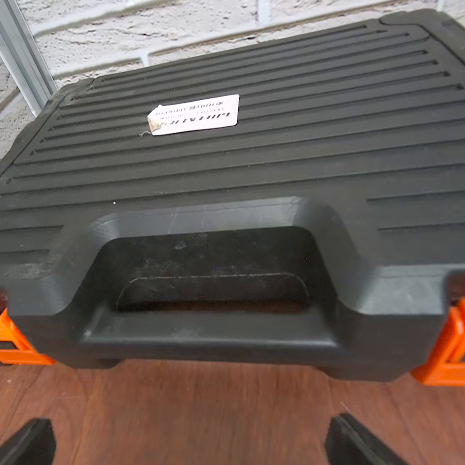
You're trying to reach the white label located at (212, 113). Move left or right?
right

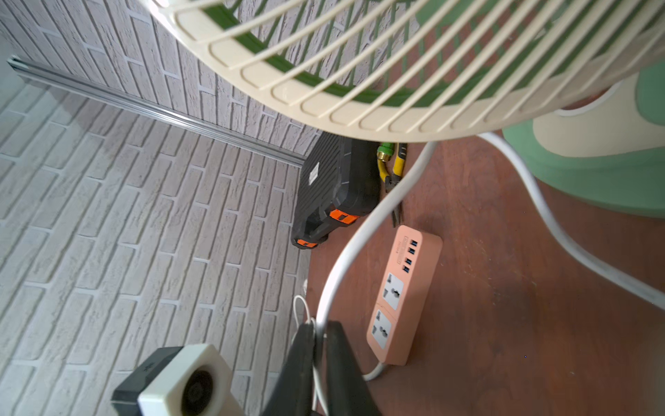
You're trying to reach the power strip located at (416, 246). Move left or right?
right

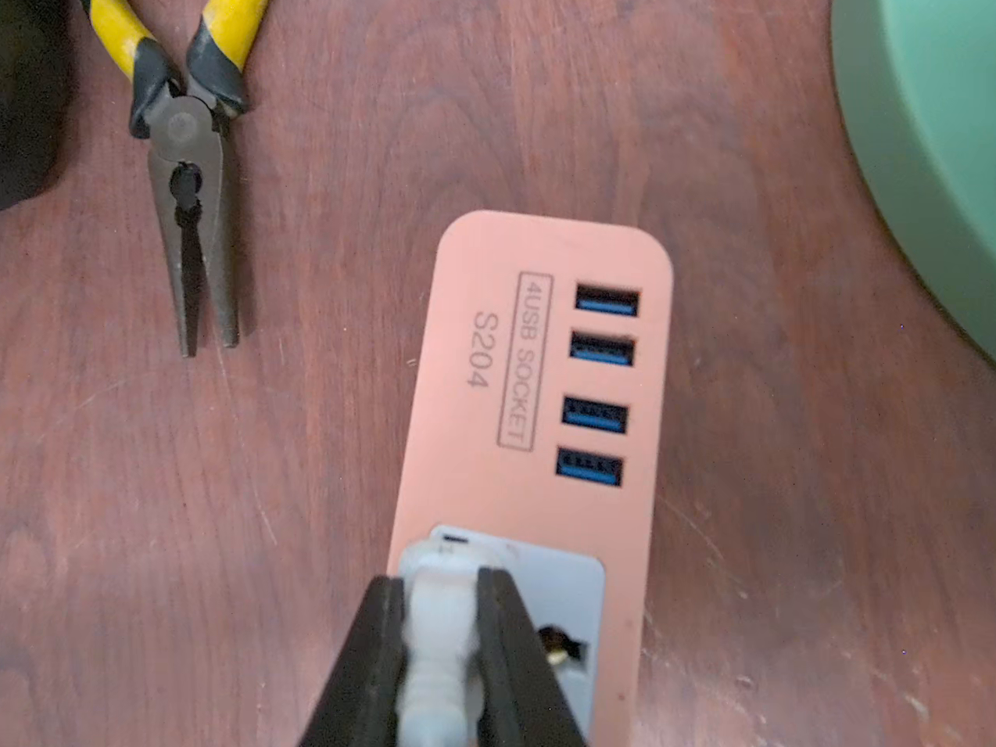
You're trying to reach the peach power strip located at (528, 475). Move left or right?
right

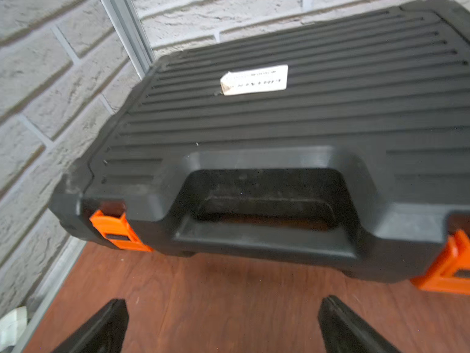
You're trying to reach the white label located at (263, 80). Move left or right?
right

